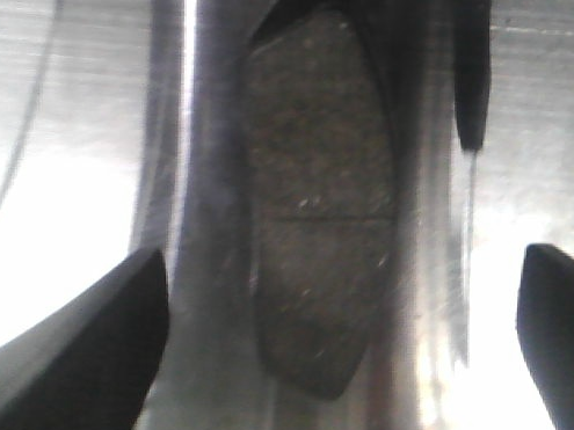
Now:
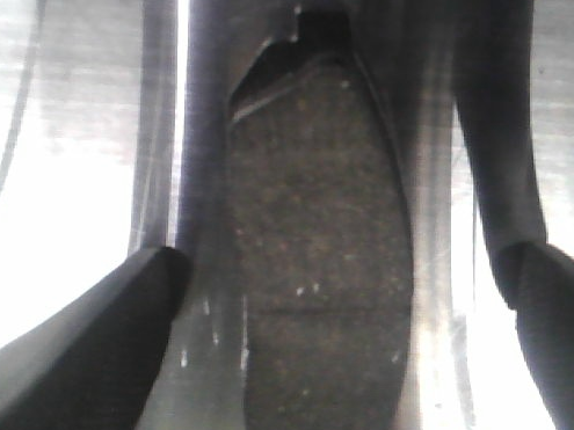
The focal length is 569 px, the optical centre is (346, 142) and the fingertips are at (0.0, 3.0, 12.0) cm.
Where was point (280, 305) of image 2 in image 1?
[286, 215]
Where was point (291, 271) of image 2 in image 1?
[296, 186]
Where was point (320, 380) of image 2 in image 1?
[318, 282]
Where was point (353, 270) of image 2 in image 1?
[347, 185]
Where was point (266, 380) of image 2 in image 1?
[272, 282]
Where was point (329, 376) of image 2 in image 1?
[326, 278]
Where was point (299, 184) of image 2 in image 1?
[305, 110]
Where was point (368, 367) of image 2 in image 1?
[358, 271]
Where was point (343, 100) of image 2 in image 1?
[342, 39]
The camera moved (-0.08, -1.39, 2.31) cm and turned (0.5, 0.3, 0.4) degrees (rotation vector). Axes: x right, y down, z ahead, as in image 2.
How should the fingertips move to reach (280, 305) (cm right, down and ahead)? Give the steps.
Same point in image 1: (286, 215)
Lens distortion: small
Without the rotation = (286, 215) rotated by (-0.5, -0.3, -0.4) degrees = (283, 221)
Parallax in y = 221 - 305 = -84 px
Pixels from centre = 221 - 142 = 79 px
Depth = (focal length * move down - pixels from centre * move ahead) / parallax = (569 * (-1.39) - 79 * 2.31) / (-84) = (-790.91 - 182.49) / (-84) = -973.4 / (-84) = 11.6 cm
Right of the camera = (x - centre x) * depth / focal length = (280 - 346) * 11.6 / 569 = -1.3 cm
Down from the camera = (y - centre y) * depth / focal length = (305 - 142) * 11.6 / 569 = 3.3 cm
From the fingertips = (right, down, depth) - fingertips = (-1.3, 3.3, 11.6) - (0.0, 3.0, 12.0) = (-1.3, 0.3, -0.4) cm
Between the fingers? yes
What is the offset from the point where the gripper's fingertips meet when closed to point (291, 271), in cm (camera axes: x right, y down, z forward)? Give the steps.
Same point in image 1: (296, 186)
Lens distortion: small
Without the rotation = (296, 186) rotated by (-0.5, -0.3, -0.4) degrees = (293, 191)
Parallax in y = 191 - 271 = -80 px
Pixels from centre = 191 - 142 = 49 px
Depth = (focal length * move down - pixels from centre * move ahead) / parallax = (569 * (-1.39) - 49 * 2.31) / (-80) = (-790.91 - 113.19) / (-80) = -904.1 / (-80) = 11.3 cm
Right of the camera = (x - centre x) * depth / focal length = (291 - 346) * 11.3 / 569 = -1.1 cm
Down from the camera = (y - centre y) * depth / focal length = (271 - 142) * 11.3 / 569 = 2.6 cm
From the fingertips = (right, down, depth) - fingertips = (-1.1, 2.6, 11.3) - (0.0, 3.0, 12.0) = (-1.1, -0.4, -0.7) cm
Between the fingers? yes
